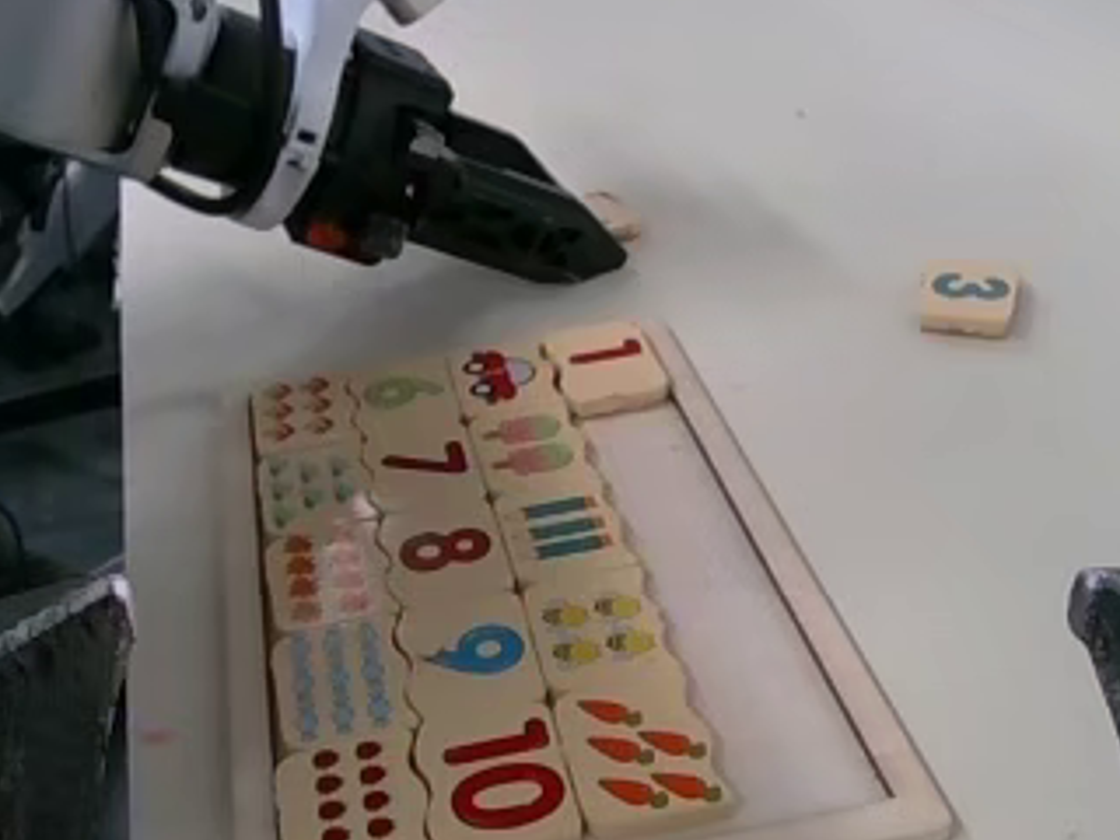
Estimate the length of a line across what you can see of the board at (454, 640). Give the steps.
Physical size ≈ 13.2 cm
Edge pixels: (229, 689), (807, 565)
Size in pixels = √((807 - 229)² + (689 - 565)²) = 591 px
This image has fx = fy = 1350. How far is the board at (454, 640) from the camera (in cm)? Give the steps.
Distance = focal length · physical size / size in pixels = 1350 · 13.2 / 591 = 30.2 cm
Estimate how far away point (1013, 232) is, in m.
0.420
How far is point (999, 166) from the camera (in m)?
0.458
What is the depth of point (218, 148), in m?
0.382
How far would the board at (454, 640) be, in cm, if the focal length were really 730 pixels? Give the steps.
Distance = focal length · physical size / size in pixels = 730 · 13.2 / 591 = 16.3 cm
